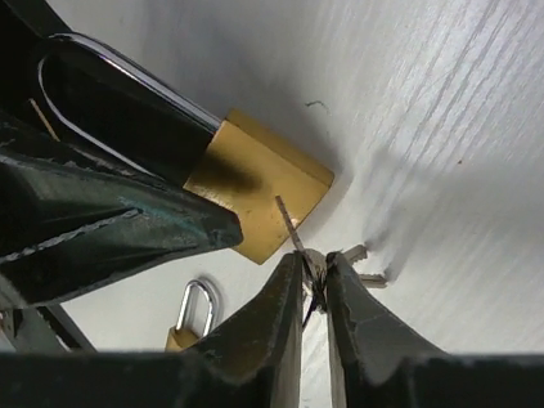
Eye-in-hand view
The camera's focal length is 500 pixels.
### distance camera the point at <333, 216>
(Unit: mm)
About 196 mm from the camera.

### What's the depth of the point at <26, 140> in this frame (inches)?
Roughly 6 in from the viewpoint.

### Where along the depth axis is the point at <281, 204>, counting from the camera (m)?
Estimated at 0.19 m.

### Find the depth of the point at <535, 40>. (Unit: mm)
Somewhere near 126 mm.

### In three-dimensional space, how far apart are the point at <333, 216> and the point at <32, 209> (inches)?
Best guess: 4 in.

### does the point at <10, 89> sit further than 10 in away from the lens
Nope.

